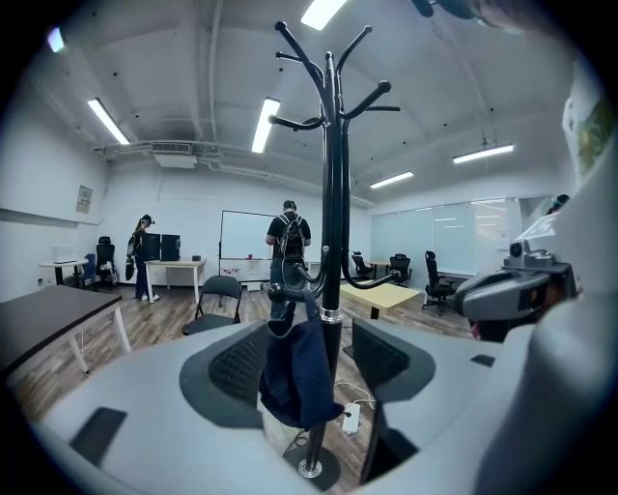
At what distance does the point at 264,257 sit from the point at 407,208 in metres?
3.975

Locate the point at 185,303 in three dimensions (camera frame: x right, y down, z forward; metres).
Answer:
(-2.209, 1.008, 2.049)

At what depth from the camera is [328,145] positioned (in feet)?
0.738

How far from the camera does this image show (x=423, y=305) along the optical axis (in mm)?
2270

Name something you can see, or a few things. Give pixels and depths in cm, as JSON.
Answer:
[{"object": "backpack", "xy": [287, 241], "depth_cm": 165.7}]

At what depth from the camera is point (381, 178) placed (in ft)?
13.382

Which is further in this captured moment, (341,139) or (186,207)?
(186,207)

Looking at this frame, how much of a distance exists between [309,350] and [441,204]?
431.1cm

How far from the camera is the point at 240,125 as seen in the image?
6.963ft

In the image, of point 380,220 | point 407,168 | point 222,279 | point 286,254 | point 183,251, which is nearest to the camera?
point 222,279

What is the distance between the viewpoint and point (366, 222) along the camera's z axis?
4752 millimetres

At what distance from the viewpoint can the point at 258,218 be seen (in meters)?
2.668

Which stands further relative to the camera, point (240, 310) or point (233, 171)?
point (233, 171)

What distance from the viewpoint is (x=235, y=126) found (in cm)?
212.5

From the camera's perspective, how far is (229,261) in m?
2.984

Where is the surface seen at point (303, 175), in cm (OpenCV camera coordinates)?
(-15.1, -187.7, 359.5)

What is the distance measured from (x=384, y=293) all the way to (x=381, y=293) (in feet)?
0.092

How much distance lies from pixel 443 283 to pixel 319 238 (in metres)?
3.141
